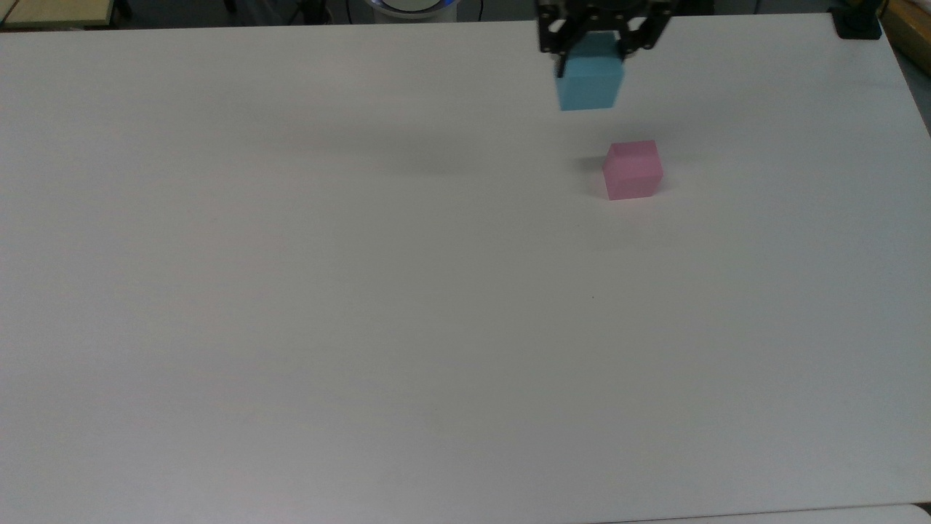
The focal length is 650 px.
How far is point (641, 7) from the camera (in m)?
0.65
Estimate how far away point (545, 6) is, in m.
0.64
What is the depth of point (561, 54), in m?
0.70
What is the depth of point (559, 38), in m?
0.69
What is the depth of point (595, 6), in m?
0.64
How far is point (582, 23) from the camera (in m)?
0.65
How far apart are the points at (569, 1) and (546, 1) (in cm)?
2.3
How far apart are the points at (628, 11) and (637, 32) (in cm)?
5.2
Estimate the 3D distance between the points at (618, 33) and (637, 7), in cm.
3.1
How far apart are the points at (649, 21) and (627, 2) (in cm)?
7.8
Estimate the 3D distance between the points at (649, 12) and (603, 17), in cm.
4.9
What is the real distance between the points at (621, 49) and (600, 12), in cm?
6.7
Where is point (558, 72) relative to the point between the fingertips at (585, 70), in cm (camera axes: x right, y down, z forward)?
-3.3, 0.7, -1.5
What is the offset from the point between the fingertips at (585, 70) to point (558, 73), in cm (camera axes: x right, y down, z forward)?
-3.3, 0.8, -1.5
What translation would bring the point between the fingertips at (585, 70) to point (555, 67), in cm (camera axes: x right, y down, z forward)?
-3.6, 0.2, -1.7
